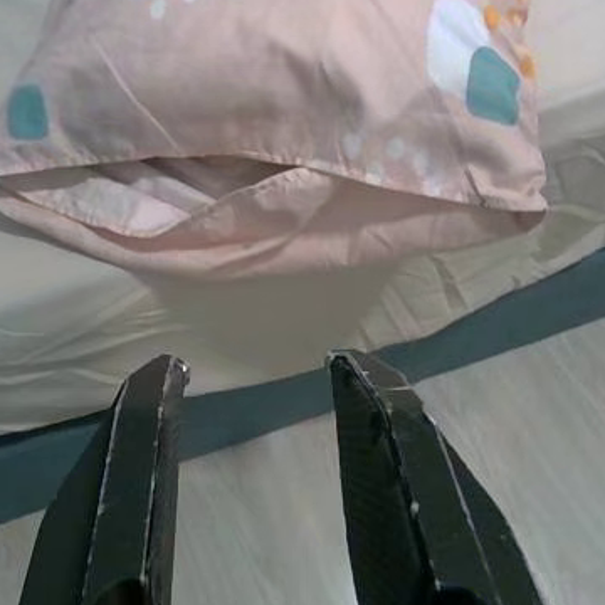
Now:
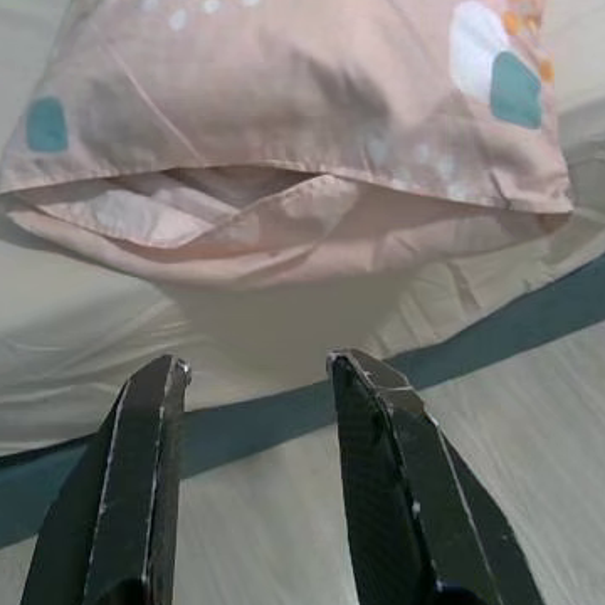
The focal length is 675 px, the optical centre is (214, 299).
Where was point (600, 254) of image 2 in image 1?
[593, 252]
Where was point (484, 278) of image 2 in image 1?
[470, 273]
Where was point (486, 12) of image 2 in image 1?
[466, 7]
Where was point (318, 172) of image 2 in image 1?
[293, 164]
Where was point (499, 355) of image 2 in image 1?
[492, 351]
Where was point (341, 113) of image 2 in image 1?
[317, 106]
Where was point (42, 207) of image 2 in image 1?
[23, 194]
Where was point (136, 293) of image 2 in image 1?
[114, 281]
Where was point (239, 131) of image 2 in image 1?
[216, 122]
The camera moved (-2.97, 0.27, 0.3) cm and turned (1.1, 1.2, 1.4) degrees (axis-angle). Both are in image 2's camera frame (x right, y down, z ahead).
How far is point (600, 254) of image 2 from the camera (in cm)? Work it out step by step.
In image 1: (593, 252)
Lens distortion: small
Corrected for the turn = (593, 252) rotated by (-1.1, -1.2, -1.4) degrees = (573, 257)
Shift in x = 573 - 600 = -27 px
Pixels from centre = 573 - 214 = 359 px
Depth = (focal length × move right - pixels from centre × move ahead) / shift = (675 × (-2.97) - 359 × 0.3) / (-27) = (-2004.75 - 107.7) / (-27) = -2112.45 / (-27) = 78.2 cm
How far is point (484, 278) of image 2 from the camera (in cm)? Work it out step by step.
In image 1: (470, 273)
Lens distortion: small
Corrected for the turn = (470, 273) rotated by (-1.1, -1.2, -1.4) degrees = (453, 280)
Shift in x = 453 - 484 = -31 px
Pixels from centre = 453 - 214 = 239 px
Depth = (focal length × move right - pixels from centre × move ahead) / shift = (675 × (-2.97) - 239 × 0.3) / (-31) = (-2004.75 - 71.7) / (-31) = -2076.45 / (-31) = 67.0 cm
